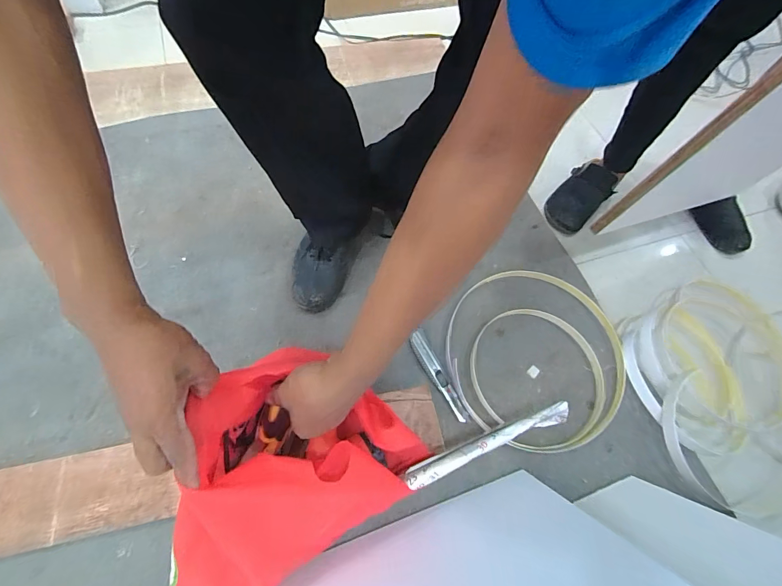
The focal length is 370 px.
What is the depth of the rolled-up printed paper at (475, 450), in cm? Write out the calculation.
Opposite edges: (404, 482), (568, 407)
Actual span ~ 26.1 cm
Span in the image = sqrt((568 - 404)**2 + (482 - 407)**2) = 180 px
Distance = focal length * actual span / span in the image = 370 * 26.1 / 180 = 53.6 cm
